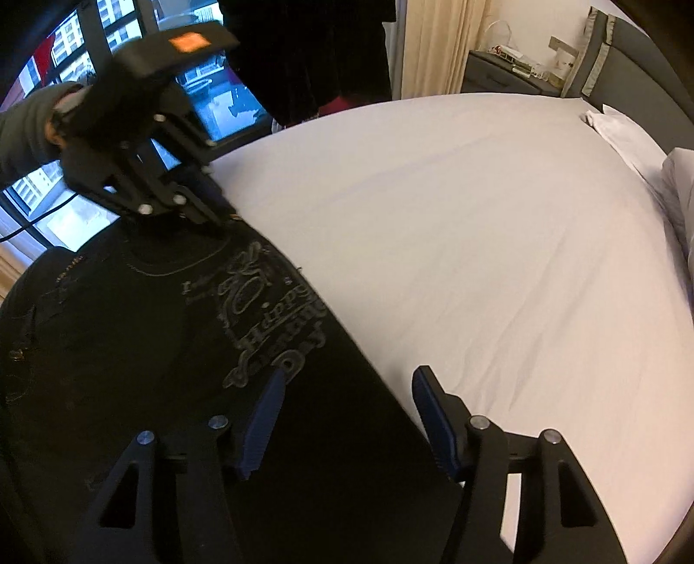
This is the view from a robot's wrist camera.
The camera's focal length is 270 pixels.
Operator: I need the actual distance from the spot at pixel (443, 355) to the spot at pixel (187, 363), not the on-screen one.
Robot: Around 7.4 in.
Operator: At what distance from the camera does the spot at pixel (465, 384) appear?
Robot: Depth: 7.0 in.
Operator: Which is at less depth: the spot at pixel (358, 189) or the spot at pixel (459, 265)?
Robot: The spot at pixel (459, 265) is closer to the camera.
